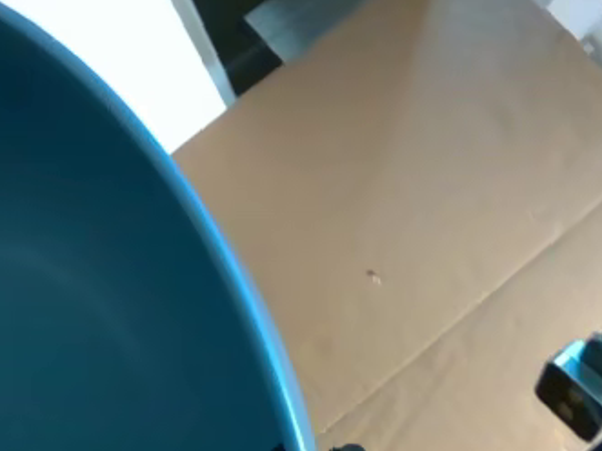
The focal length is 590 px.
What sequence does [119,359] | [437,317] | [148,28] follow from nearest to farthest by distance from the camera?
[119,359] → [148,28] → [437,317]

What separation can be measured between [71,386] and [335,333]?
0.620 meters

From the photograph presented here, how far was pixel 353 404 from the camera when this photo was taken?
73.2 cm

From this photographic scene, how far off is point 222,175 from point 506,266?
0.391 meters

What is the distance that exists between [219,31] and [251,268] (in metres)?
0.292

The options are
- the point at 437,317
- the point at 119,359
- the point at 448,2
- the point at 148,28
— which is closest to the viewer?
the point at 119,359

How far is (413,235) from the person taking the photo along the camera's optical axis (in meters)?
0.767

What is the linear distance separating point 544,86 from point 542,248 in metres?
0.219

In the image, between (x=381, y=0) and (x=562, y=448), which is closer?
(x=562, y=448)

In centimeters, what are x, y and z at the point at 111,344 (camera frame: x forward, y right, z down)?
(14.3, -4.6, 2.9)

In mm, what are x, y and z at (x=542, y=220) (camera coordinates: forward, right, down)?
(761, 316, -5)

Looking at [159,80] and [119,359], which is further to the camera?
[159,80]

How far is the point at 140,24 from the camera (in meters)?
0.601

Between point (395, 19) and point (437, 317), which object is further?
point (395, 19)

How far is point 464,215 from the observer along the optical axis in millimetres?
768

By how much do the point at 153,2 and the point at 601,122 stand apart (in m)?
0.578

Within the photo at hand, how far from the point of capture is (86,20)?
21.63 inches

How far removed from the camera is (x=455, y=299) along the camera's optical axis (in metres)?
0.750

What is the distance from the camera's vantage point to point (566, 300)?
2.434 feet

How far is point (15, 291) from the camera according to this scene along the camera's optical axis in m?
0.149

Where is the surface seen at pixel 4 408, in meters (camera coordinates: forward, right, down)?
(0.148, -0.075, 0.046)

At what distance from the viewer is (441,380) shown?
73.3 cm

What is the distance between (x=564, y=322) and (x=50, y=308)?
2.366ft
